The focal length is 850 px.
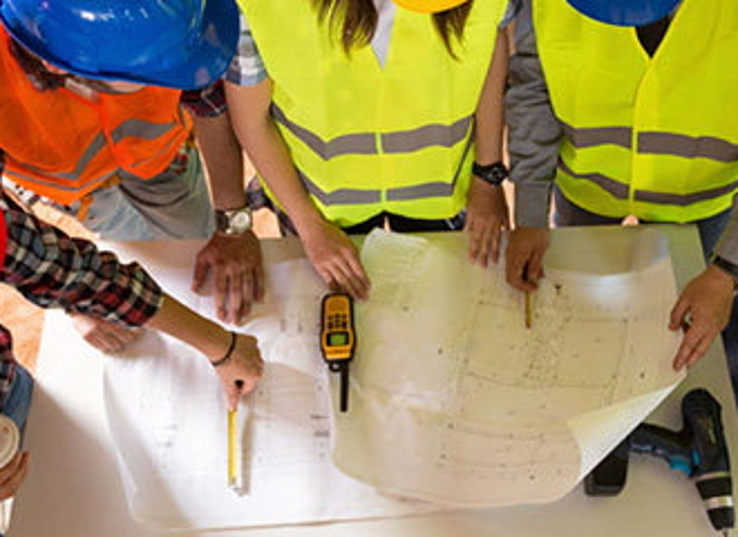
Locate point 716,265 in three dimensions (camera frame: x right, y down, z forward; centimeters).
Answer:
(76, -1, 185)

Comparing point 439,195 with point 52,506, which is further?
point 439,195

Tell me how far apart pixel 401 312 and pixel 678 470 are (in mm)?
649

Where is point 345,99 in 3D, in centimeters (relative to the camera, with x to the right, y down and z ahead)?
(-5, -37, 182)

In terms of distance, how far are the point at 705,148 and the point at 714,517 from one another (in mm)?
797

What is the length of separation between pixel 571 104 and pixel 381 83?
0.44 metres

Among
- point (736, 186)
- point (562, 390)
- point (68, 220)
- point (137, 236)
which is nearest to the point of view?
point (562, 390)

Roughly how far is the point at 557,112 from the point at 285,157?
25.9 inches

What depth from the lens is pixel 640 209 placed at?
2149 millimetres

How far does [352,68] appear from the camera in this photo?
1.75 meters

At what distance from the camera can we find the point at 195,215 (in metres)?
2.61

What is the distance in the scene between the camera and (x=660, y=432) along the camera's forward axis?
66.3 inches

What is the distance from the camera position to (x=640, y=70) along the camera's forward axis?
1.75 metres

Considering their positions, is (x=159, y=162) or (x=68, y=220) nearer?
(x=159, y=162)

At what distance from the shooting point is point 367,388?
1785 mm

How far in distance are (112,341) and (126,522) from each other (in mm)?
394

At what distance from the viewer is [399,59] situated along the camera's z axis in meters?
1.74

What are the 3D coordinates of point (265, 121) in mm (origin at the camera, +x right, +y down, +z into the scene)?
(-243, -344, 1960)

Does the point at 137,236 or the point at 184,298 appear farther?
the point at 137,236

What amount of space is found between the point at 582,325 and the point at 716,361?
0.96 ft

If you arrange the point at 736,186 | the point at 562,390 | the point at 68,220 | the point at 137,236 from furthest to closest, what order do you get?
the point at 68,220 → the point at 137,236 → the point at 736,186 → the point at 562,390

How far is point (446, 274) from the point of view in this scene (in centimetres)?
195

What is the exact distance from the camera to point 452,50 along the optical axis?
171 cm
